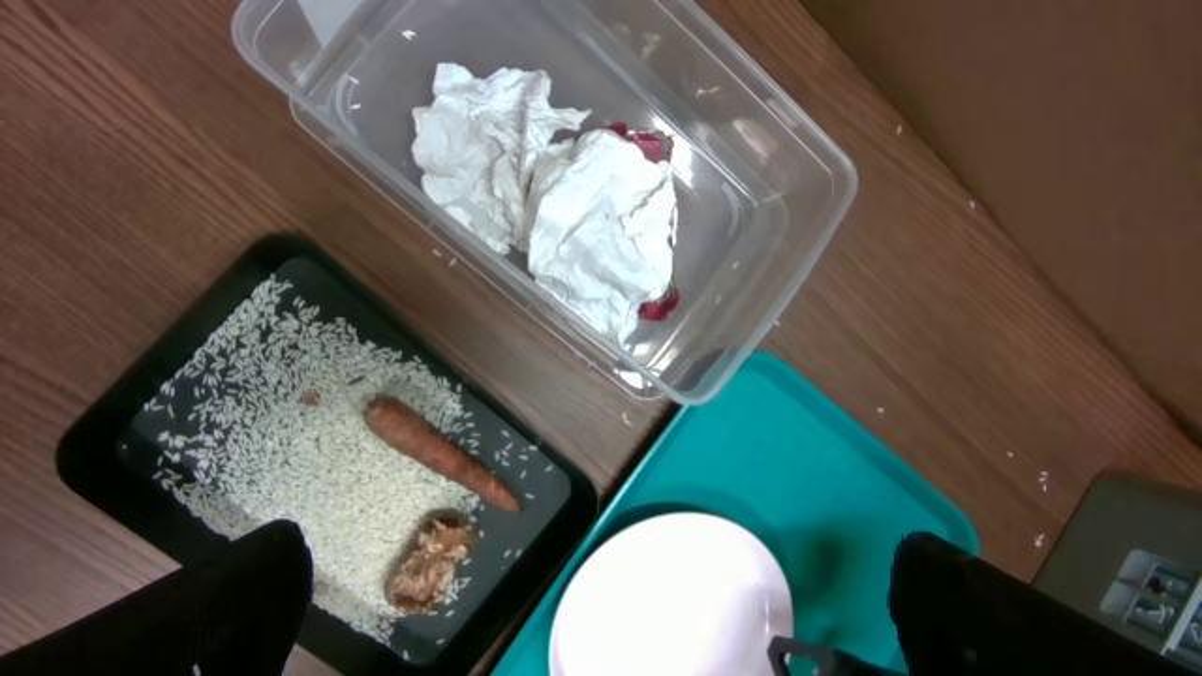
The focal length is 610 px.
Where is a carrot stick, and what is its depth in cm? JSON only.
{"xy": [399, 425], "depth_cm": 38.4}
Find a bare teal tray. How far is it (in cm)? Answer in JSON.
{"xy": [761, 459], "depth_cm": 47.4}
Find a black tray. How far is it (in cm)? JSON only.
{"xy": [109, 451], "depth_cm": 36.3}
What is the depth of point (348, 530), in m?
0.40
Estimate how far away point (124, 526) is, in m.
0.36
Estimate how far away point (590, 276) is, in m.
0.39
